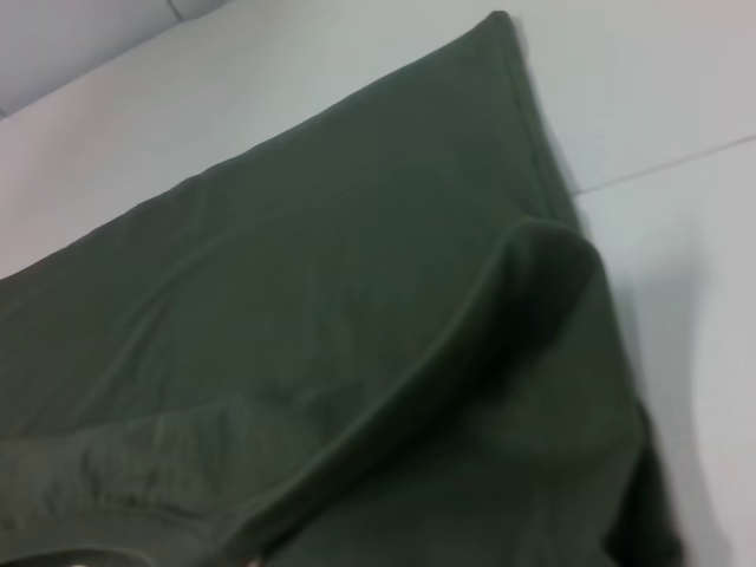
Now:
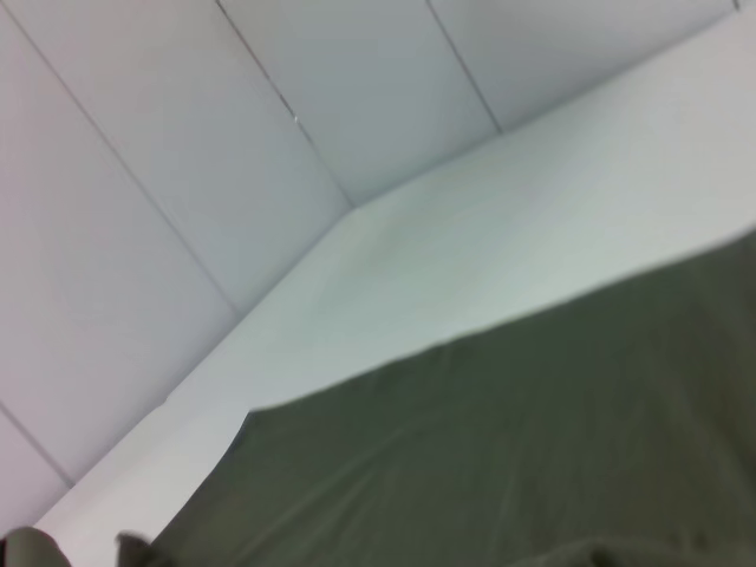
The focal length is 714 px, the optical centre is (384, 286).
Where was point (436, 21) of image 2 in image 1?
out of view
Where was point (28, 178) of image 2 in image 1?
out of view
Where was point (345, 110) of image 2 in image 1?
out of view
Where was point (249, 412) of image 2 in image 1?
out of view
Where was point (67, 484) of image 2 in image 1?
out of view
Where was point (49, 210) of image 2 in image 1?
out of view
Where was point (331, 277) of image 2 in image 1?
out of view
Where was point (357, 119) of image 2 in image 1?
out of view
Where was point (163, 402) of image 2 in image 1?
out of view
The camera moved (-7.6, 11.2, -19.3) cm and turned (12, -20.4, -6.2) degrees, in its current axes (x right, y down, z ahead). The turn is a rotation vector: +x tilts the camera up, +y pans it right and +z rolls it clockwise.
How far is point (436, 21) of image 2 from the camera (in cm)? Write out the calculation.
Match in image 1: out of view, so can't triangulate
Depth by eye ≈ 117.7 cm
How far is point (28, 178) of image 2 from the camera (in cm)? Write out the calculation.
Match in image 1: out of view, so can't triangulate
Depth by eye ≈ 103.5 cm
